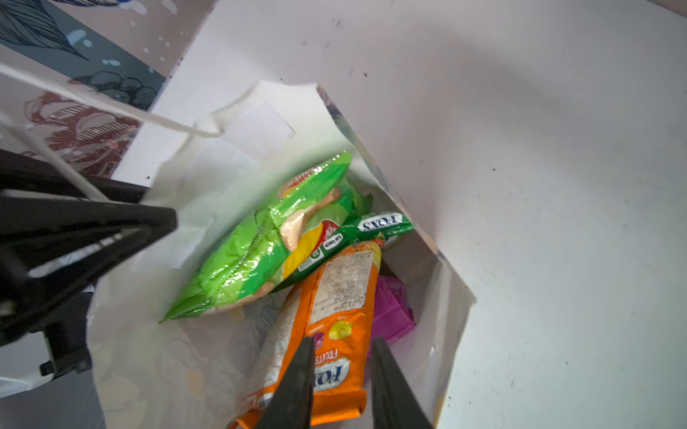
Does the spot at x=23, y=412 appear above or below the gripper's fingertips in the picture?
Below.
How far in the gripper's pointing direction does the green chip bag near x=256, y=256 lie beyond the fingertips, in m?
0.081 meters.
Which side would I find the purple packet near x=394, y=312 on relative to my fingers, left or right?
Right.
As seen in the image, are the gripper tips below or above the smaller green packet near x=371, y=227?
Below.
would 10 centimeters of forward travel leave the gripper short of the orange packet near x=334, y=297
No.
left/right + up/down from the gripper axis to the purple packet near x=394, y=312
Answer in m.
Right 0.044 meters / down 0.075 meters.
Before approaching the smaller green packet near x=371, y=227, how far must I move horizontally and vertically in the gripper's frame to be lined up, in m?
Right 0.026 meters / down 0.021 meters.
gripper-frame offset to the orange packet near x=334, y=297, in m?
Left 0.006 meters / down 0.046 meters / forward 0.072 meters.
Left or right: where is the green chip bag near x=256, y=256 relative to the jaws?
Left.
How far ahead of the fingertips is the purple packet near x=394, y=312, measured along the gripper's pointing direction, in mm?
85 millimeters.
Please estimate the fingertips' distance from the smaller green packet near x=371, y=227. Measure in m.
0.132 meters.
